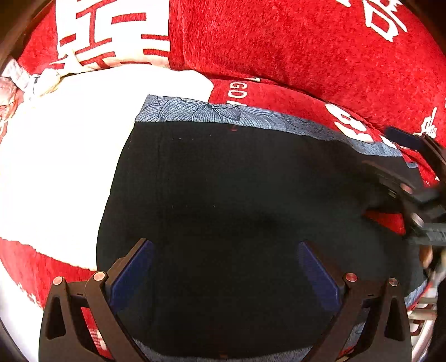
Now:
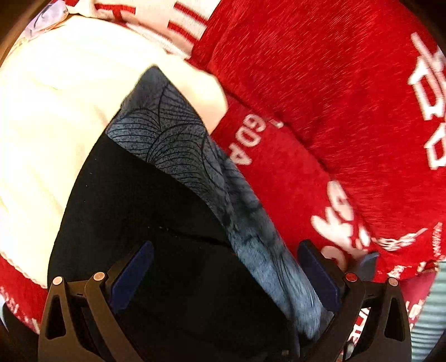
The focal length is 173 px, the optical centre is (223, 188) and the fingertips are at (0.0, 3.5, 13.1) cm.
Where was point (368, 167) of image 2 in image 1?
[338, 68]
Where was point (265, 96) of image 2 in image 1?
[234, 63]
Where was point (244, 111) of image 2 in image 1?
[227, 81]
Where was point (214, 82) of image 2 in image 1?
[195, 72]
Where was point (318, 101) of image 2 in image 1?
[267, 44]
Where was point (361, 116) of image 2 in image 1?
[300, 34]
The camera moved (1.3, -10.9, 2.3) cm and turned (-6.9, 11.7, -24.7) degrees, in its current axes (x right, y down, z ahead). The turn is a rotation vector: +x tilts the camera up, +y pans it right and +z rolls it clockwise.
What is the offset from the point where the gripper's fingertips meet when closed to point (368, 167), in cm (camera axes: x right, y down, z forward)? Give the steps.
Same point in image 1: (338, 68)
Lens distortion: too large to triangulate
Estimated depth ≈ 20.2 cm
Right of the camera ≈ 23.1 cm
Down from the camera ≈ -3.5 cm
From the fingertips = (right, down, depth) − fingertips = (23.1, -3.5, 20.2) − (0.0, 3.5, 13.1) = (23.1, -7.0, 7.1) cm
Would closing now pinch that exact spot? no
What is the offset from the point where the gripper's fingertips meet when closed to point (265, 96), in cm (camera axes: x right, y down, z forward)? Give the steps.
Same point in image 1: (234, 63)
Lens distortion: too large to triangulate
Estimated depth ≈ 21.0 cm
Right of the camera ≈ 5.8 cm
Down from the camera ≈ -12.9 cm
From the fingertips = (right, down, depth) − fingertips = (5.8, -12.9, 21.0) − (0.0, 3.5, 13.1) = (5.8, -16.4, 7.9) cm
Would closing now pinch that exact spot? no
